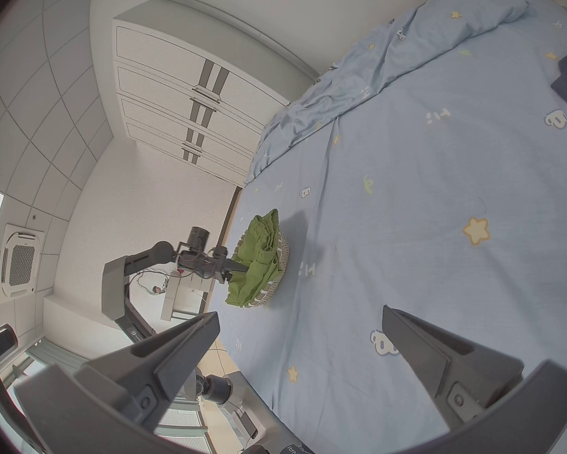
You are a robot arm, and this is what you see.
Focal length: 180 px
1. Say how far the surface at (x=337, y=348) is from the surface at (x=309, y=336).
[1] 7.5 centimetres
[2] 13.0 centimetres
1
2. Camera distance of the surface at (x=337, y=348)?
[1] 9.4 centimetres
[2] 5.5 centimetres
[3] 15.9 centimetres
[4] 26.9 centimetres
4
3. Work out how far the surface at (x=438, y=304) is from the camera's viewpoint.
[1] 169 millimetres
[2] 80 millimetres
1
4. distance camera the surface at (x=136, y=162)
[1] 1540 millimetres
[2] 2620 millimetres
2
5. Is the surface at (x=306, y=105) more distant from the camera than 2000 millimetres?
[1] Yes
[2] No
2
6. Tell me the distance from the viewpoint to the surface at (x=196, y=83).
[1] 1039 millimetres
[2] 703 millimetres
1
